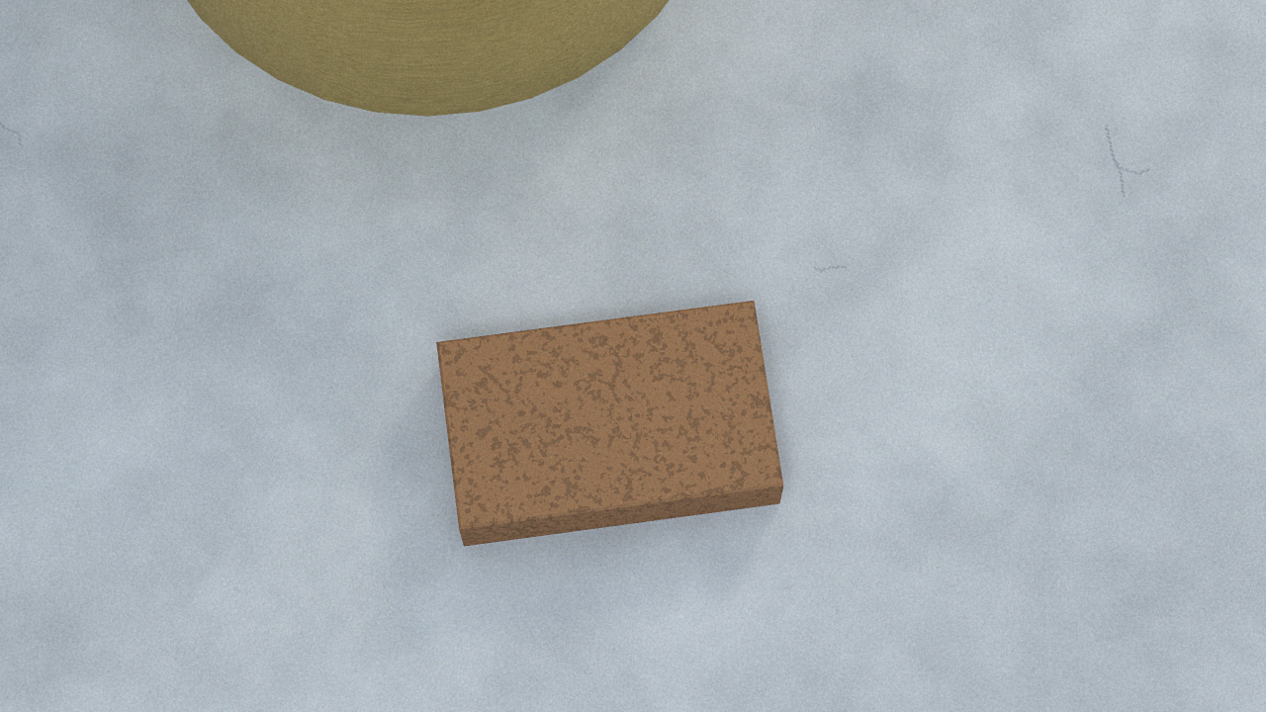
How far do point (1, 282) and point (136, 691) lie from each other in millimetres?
139

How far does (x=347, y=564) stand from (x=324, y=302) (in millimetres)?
85

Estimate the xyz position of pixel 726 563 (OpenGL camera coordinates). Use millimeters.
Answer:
(29, -63, -819)

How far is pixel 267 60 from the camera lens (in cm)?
85.2

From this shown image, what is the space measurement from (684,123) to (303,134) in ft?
0.402

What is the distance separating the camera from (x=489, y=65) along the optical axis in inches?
32.59

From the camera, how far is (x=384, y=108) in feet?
2.815

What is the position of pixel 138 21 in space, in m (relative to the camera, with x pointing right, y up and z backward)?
(-0.160, 0.109, -0.872)

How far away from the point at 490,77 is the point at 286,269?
3.48 inches

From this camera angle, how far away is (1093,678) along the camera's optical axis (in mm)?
808

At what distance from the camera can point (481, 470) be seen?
803 mm

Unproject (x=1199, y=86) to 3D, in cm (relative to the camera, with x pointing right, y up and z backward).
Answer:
(18.2, 8.7, -86.4)

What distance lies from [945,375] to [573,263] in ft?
0.400

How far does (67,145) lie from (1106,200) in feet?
1.089

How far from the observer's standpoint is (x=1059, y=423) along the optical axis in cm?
83.1

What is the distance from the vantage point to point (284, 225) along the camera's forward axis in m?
0.851

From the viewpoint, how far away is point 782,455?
829 millimetres

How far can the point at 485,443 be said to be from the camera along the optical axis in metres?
0.805
